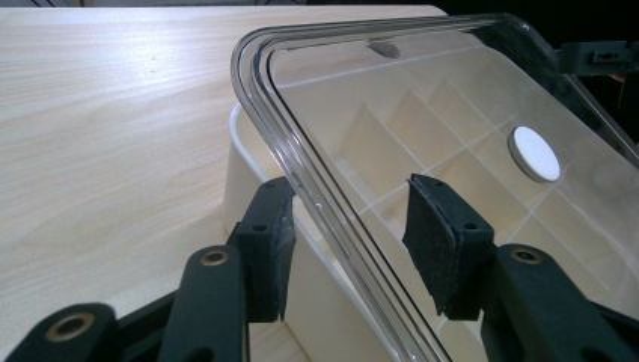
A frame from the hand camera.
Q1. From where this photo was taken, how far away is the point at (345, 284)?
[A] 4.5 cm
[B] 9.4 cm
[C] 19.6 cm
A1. B

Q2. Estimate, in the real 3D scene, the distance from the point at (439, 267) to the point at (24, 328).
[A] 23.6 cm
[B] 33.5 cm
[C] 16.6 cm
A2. C

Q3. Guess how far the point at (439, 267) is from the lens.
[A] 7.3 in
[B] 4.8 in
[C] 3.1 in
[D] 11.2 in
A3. C

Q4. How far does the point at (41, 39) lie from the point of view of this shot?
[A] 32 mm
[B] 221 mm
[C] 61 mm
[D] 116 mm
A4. B

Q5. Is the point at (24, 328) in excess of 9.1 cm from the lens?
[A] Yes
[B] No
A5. A

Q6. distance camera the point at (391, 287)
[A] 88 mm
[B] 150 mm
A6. A

